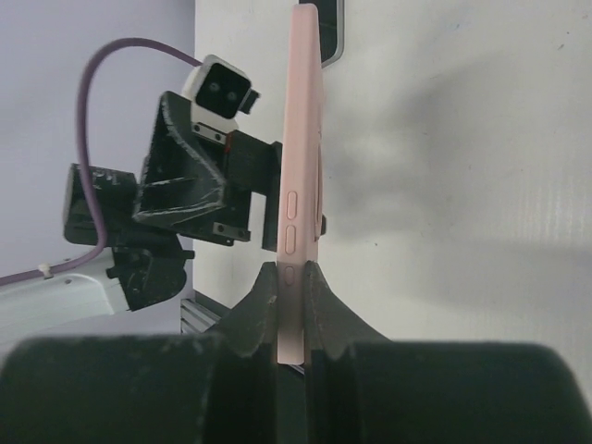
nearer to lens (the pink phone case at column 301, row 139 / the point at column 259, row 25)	the pink phone case at column 301, row 139
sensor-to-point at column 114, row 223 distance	323 mm
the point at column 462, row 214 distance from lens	263 mm
